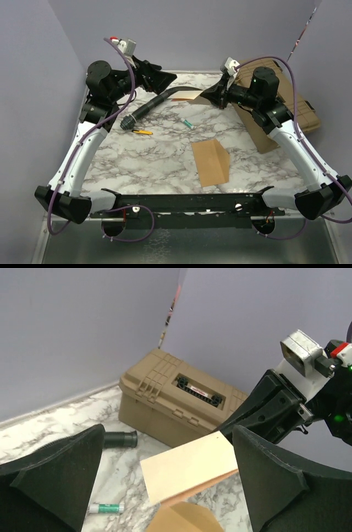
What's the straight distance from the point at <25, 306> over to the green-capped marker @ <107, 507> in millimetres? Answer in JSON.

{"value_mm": 500}

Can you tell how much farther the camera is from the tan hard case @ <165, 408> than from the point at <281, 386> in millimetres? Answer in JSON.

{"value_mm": 340}

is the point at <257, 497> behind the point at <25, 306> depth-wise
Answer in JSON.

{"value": false}

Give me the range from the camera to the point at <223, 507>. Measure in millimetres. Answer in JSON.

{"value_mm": 647}

